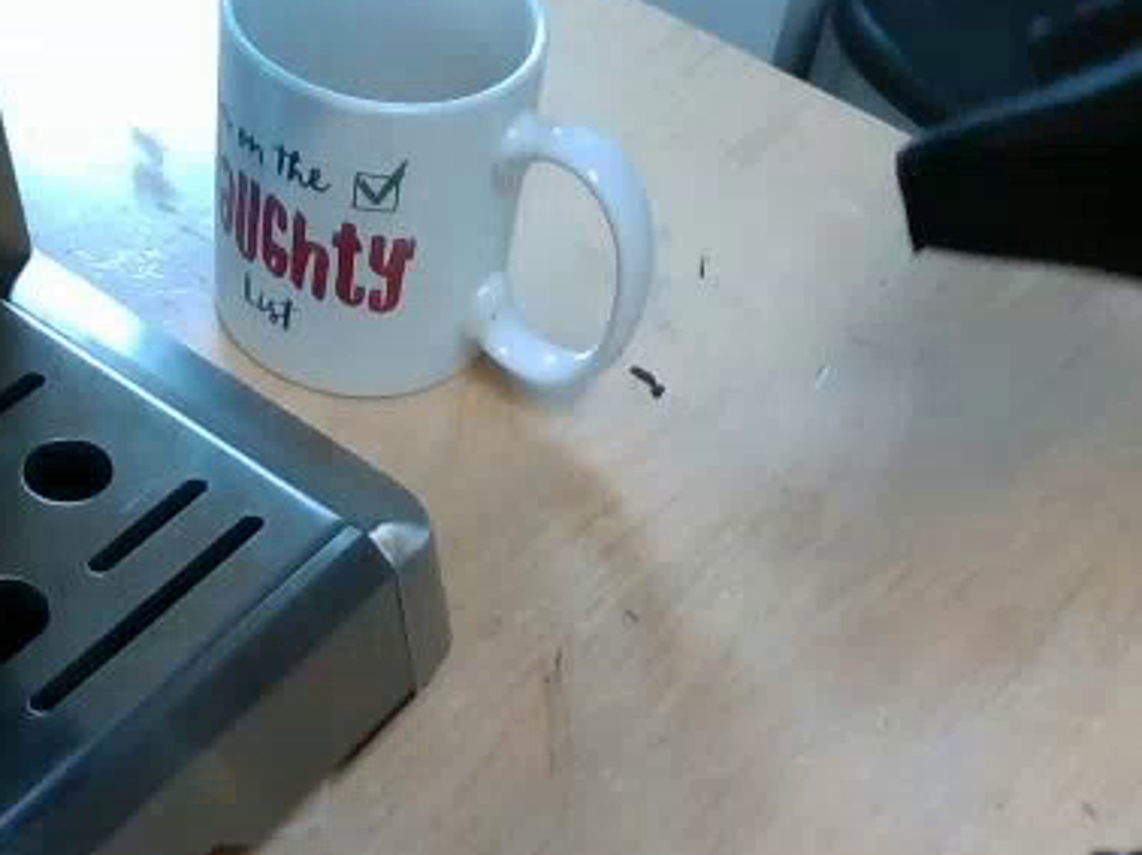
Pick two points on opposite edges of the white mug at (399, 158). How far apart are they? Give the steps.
Real size ≈ 10.2 cm
Opposite edges: (219, 158), (623, 158)
Apparent size = 623 - 219 = 404 px
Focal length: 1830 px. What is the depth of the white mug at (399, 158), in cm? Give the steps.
Distance = focal length × real size / apparent size = 1830 × 10.2 / 404 = 46.2 cm
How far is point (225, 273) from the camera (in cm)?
49.6
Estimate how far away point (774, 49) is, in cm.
137.2
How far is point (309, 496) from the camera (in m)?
0.392
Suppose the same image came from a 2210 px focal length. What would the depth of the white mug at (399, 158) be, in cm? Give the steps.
Distance = focal length × real size / apparent size = 2210 × 10.2 / 404 = 55.8 cm
